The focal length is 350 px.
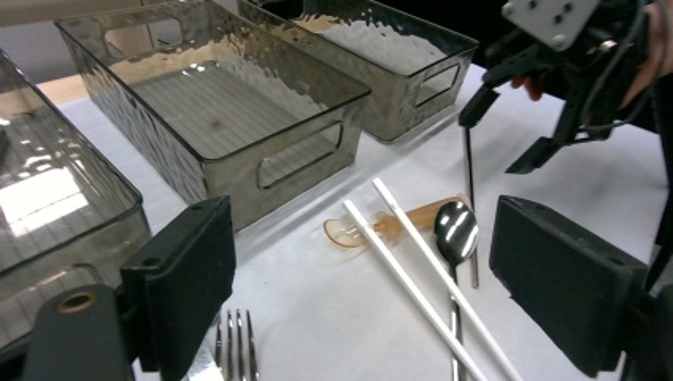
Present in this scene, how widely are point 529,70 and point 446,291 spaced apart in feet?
0.636

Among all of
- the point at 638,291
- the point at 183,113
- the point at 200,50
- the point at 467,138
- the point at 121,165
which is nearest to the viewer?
the point at 638,291

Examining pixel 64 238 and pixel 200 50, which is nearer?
pixel 64 238

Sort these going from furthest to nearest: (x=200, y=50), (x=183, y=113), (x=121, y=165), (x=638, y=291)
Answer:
1. (x=200, y=50)
2. (x=183, y=113)
3. (x=121, y=165)
4. (x=638, y=291)

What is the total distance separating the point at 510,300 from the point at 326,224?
145 millimetres

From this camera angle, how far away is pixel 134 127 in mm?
283

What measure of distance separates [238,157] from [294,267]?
0.284 ft

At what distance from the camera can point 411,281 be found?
238mm

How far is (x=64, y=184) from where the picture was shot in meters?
0.270

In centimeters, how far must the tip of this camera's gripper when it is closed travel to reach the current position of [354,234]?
16.0

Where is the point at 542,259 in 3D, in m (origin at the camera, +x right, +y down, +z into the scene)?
(0.047, 0.016, 0.078)

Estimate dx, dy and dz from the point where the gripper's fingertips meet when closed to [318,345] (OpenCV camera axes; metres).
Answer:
(-0.020, 0.086, 0.093)

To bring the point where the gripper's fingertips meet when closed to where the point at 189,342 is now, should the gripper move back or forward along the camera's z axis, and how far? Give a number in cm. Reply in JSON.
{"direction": "back", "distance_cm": 4.3}

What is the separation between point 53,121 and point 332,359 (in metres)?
0.259

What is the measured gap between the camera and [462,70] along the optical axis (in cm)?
39.8

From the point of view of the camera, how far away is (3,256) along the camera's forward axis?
0.733 feet

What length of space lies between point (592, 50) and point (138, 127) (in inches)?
13.39

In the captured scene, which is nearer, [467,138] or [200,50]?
[467,138]

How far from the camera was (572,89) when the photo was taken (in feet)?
0.830

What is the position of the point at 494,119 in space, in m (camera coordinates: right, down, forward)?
(0.194, -0.087, 0.420)

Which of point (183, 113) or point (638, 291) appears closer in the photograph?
point (638, 291)

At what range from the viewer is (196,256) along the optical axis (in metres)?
0.073

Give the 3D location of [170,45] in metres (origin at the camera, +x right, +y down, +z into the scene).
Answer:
(-0.192, -0.169, 0.397)

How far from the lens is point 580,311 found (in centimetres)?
6.9

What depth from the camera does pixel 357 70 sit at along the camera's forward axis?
1.100 ft

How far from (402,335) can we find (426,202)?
0.415 ft

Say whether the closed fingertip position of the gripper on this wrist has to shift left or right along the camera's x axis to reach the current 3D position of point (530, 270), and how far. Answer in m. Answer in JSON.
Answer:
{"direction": "right", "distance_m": 0.037}
